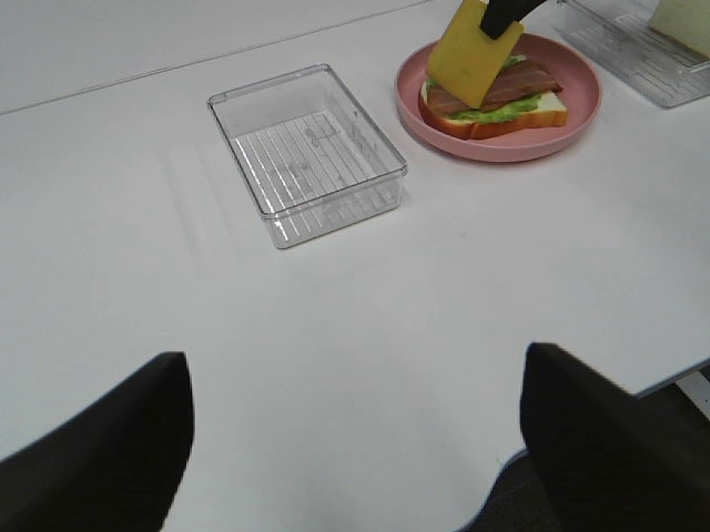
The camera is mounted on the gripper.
Measured from the camera, the spot at pixel (570,334) is 40.7 cm away.
From the viewpoint of this photo, the spot at pixel (475,93) is 53.4 cm away.
When the spot at pixel (597,317) and the spot at pixel (40,195) are compared by distance to the camera, the closer is the spot at pixel (597,317).
The spot at pixel (225,283) sits 45.5 cm from the camera.
A string stretched from the spot at pixel (597,317) to the spot at pixel (570,334) would measure 2.7 cm.
Measured from the camera, the spot at pixel (430,408) sits behind the spot at pixel (551,470) by 26.7 cm.
The spot at pixel (475,93) and the spot at pixel (430,408) are 31.1 cm apart.
